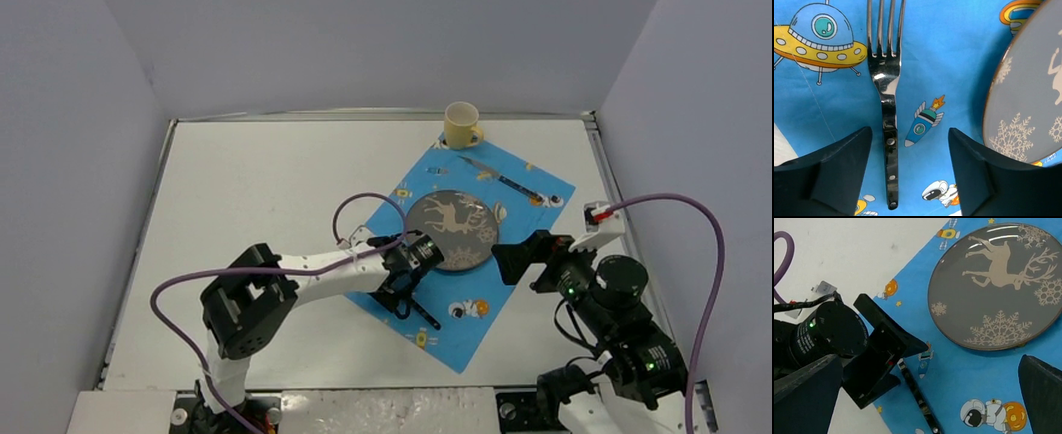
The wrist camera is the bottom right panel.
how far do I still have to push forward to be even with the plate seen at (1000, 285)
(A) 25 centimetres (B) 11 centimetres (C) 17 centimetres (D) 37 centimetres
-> A
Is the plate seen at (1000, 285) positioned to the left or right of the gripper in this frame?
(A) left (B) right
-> B
